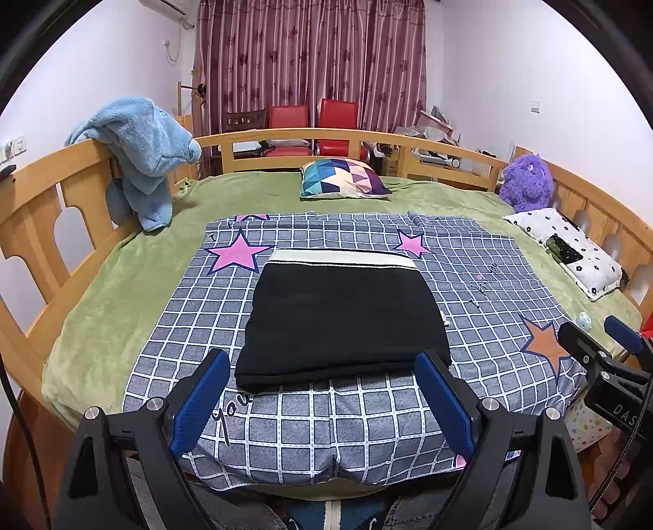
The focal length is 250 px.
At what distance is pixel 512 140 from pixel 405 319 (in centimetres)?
180.8

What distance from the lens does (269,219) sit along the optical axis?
0.77 meters

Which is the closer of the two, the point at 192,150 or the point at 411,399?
the point at 411,399

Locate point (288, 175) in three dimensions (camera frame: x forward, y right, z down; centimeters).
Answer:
(113.3, -16.5, -52.8)

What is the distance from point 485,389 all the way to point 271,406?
33.6cm

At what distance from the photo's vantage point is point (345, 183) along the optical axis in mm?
940

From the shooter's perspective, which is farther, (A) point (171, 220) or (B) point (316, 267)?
(A) point (171, 220)

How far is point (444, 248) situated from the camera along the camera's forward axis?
0.68 meters

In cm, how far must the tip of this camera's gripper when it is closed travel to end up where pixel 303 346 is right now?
22.6

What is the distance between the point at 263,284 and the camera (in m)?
0.46

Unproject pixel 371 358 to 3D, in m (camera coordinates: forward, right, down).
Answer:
(0.337, 0.069, 0.105)

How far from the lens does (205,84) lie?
67.90 inches

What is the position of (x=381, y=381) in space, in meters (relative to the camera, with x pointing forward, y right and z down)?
(0.345, 0.088, 0.144)

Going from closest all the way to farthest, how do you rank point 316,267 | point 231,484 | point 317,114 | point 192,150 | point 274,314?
point 231,484
point 274,314
point 316,267
point 192,150
point 317,114

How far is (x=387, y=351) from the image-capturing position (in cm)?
34.5

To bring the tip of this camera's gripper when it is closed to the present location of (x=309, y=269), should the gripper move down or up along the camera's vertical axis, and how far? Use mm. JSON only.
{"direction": "up", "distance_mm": 63}

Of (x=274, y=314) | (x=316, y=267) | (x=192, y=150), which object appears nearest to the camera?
(x=274, y=314)

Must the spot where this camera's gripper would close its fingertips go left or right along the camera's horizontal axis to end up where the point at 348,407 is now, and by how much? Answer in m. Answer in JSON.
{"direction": "right", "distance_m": 0.035}

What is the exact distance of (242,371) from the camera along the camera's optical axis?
12.38 inches

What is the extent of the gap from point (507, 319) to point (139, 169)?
107.0 centimetres

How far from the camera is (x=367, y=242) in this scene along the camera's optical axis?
67.2 cm

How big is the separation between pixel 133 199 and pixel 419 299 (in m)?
0.92

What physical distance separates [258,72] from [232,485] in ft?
9.18

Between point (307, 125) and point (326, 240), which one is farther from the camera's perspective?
point (307, 125)

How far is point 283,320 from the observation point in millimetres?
388

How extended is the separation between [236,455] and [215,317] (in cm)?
25.5

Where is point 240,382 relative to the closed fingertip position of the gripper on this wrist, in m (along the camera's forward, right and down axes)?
(0.178, -0.110, 0.098)
